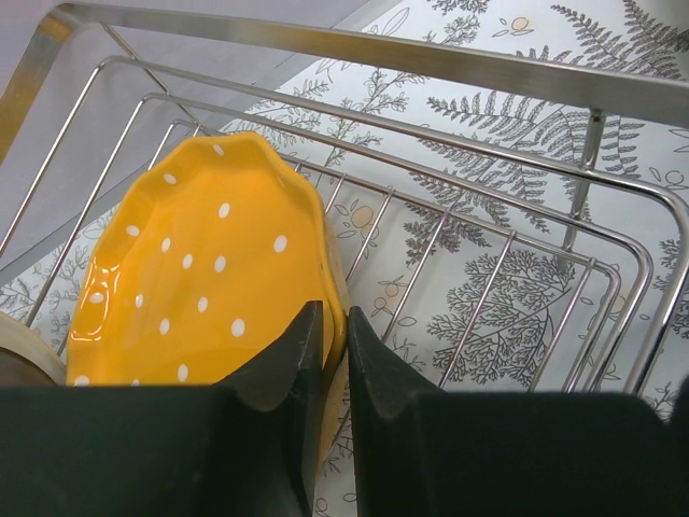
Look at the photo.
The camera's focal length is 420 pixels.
In this image, the depth of pixel x=57, y=324 is roughly 321 mm.
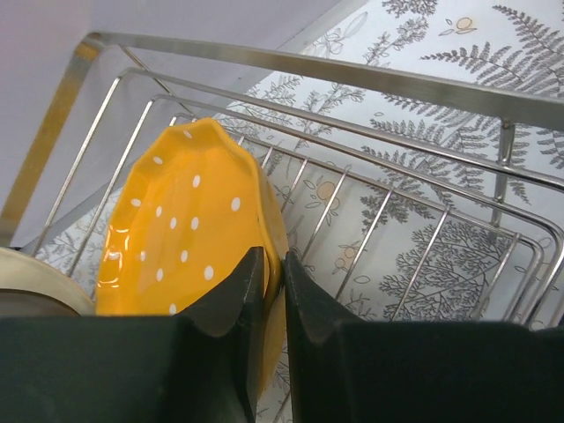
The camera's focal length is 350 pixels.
In this image, the depth of pixel x=485, y=82 is roughly 187 mm.
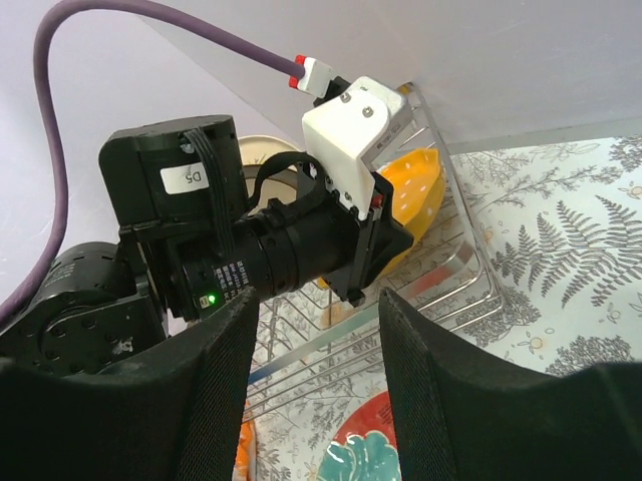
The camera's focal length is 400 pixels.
In this image, the depth of pixel x=403, y=275 is roughly 451 mm.
